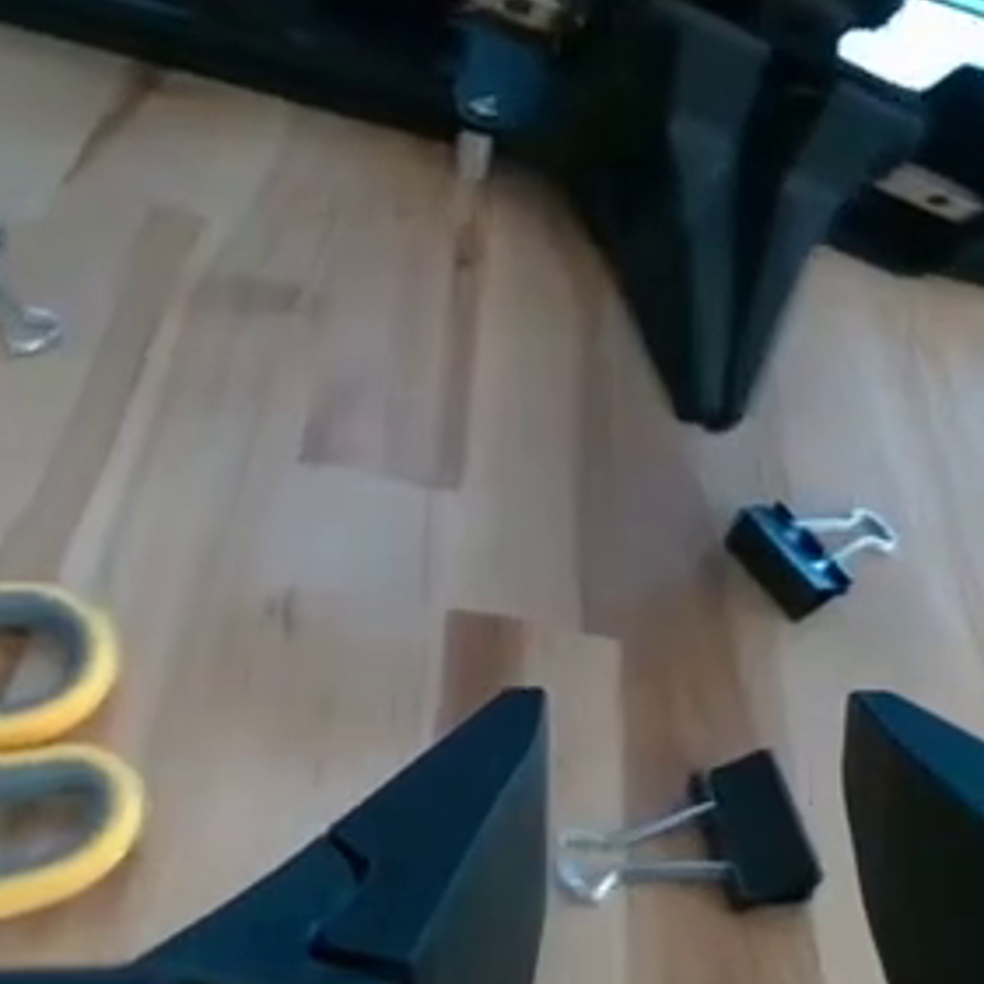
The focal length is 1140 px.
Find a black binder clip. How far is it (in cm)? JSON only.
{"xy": [744, 814], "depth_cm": 25.3}
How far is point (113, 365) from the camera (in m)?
0.30
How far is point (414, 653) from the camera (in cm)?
26.6
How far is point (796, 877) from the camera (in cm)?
24.6
